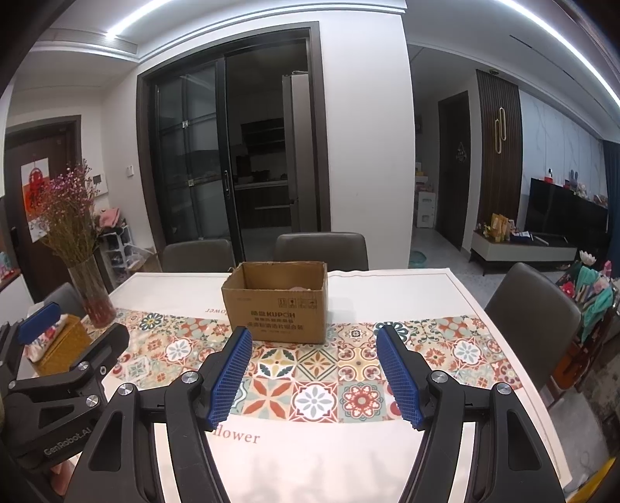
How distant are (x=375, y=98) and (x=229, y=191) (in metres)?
1.23

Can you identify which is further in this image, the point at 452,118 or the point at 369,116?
the point at 452,118

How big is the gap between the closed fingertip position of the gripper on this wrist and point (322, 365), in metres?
0.40

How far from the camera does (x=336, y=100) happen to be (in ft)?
4.12

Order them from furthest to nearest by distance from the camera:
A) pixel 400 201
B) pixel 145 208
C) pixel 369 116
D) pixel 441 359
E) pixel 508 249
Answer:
pixel 508 249, pixel 145 208, pixel 400 201, pixel 369 116, pixel 441 359

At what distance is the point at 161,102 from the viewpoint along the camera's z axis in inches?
52.69

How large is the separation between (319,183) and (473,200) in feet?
6.51

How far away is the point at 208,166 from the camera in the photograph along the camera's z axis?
5.257 ft

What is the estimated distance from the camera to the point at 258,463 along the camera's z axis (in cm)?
28.6

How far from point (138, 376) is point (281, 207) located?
131.24 inches

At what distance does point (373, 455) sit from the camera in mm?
290

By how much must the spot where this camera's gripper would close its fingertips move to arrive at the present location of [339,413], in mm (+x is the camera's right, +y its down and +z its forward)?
(46, 232, 247)

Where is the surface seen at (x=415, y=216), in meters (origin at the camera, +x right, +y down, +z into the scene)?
(1.619, -0.792, 3.489)

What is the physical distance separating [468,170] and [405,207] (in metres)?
1.67

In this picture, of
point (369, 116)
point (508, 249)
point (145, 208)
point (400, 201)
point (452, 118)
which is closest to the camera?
point (369, 116)

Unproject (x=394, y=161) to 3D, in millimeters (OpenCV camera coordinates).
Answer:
(532, -696, 1407)

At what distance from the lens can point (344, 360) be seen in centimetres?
49.8

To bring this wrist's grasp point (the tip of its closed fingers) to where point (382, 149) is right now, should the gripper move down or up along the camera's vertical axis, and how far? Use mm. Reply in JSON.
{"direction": "up", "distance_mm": 805}

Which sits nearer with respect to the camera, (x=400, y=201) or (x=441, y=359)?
(x=441, y=359)

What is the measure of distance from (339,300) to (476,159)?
259.3 centimetres

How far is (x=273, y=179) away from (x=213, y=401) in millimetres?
3745

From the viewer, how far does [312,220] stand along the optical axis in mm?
1839

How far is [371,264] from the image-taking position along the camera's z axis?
176.1cm

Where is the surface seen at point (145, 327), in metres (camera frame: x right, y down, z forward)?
(-0.531, 0.193, 0.600)

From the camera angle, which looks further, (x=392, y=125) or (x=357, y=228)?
(x=357, y=228)

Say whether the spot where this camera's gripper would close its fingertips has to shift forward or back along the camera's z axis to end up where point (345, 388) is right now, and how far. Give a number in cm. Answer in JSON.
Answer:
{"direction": "forward", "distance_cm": 29.9}

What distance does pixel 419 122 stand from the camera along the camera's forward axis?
3.17 metres
